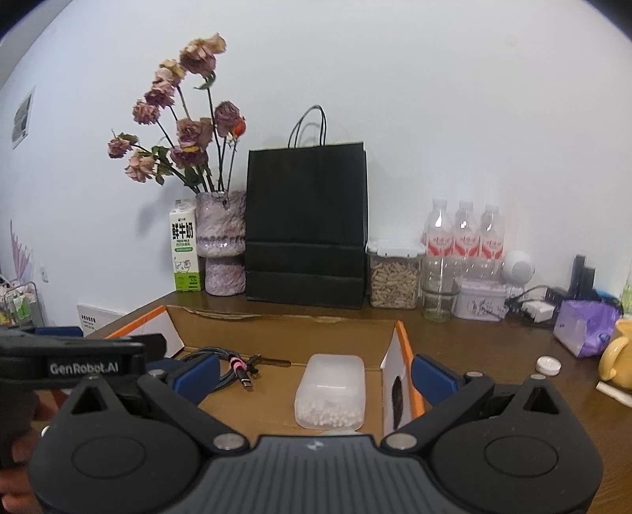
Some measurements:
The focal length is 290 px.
The point at (276, 168) is how far from the camera? Answer: 57.1 cm
How far away does the point at (251, 239) sit from the point where this was shot? Answer: 61.7 cm
What's the distance from my viewpoint to the point at (82, 297)? Answer: 100.5 cm
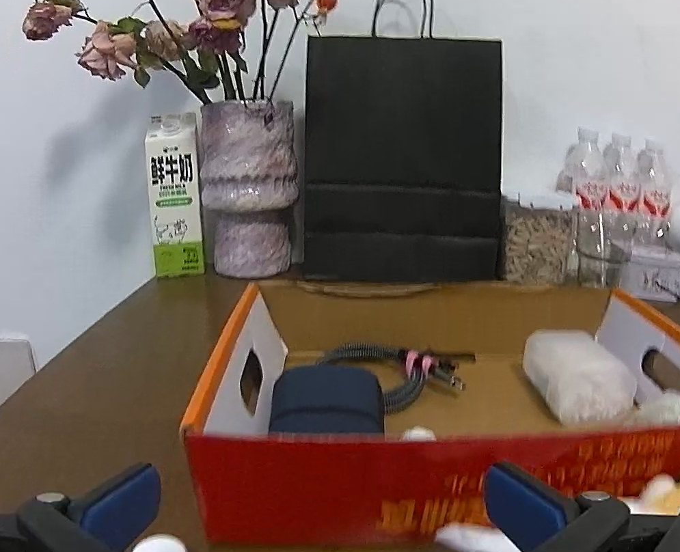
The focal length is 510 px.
The point at (132, 39) is how far from the camera? Answer: 54.1 cm
How far away does the point at (43, 269) sit from the point where this was shot? Answer: 83.6 cm
What's the distance from my viewpoint to the point at (520, 517)? Answer: 11.1 cm
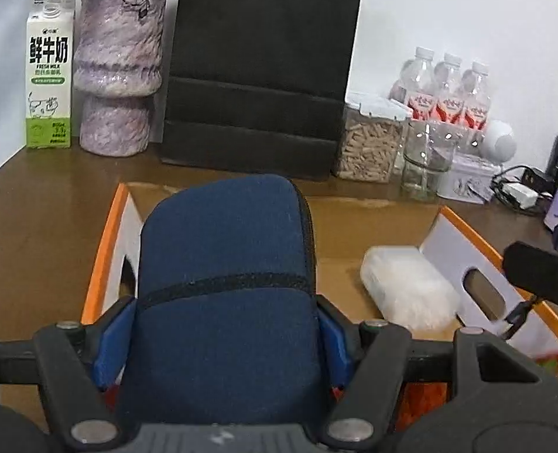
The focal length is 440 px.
The point at (270, 89) is how far from the camera? Answer: 60.1 cm
How far away does the point at (372, 108) sit from the point where this was shot? Answer: 63.4 cm
What's the distance from my viewpoint to the point at (351, 333)? Answer: 11.4 cm
